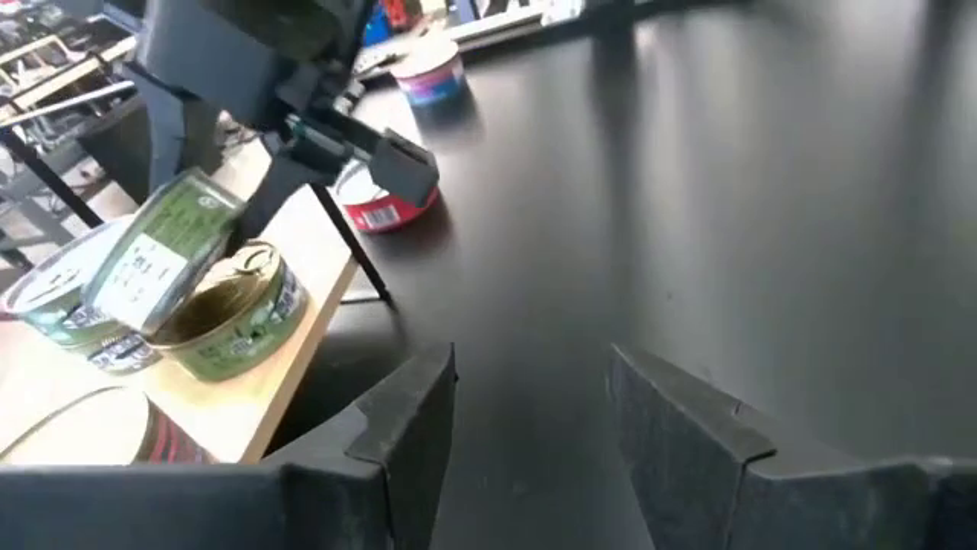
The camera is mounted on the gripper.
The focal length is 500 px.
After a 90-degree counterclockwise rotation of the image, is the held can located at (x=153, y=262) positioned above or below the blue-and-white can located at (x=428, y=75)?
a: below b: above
a
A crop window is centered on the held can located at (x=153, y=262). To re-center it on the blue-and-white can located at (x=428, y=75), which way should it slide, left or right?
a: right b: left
a
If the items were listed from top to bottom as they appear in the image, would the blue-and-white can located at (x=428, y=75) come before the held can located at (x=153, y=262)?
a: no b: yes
b
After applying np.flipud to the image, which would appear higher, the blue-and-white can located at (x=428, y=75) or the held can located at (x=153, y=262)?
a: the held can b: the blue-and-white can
a
